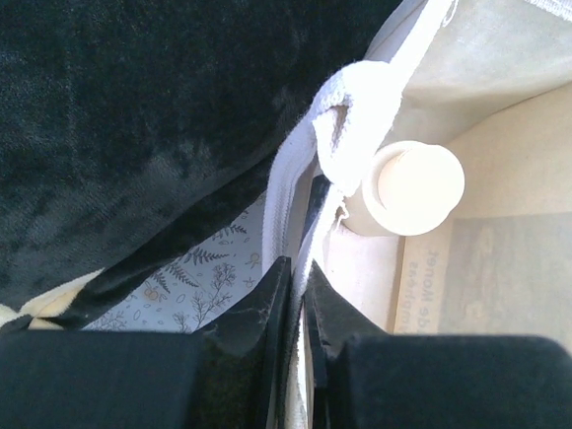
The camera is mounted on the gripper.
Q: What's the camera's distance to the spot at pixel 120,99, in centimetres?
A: The depth is 19.0 centimetres.
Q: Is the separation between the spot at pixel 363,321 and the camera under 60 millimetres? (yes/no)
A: No.
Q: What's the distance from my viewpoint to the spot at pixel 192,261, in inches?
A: Around 15.1 inches.
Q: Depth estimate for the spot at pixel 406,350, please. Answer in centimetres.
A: Approximately 3.2 centimetres.
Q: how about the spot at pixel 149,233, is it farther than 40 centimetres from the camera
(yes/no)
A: No.
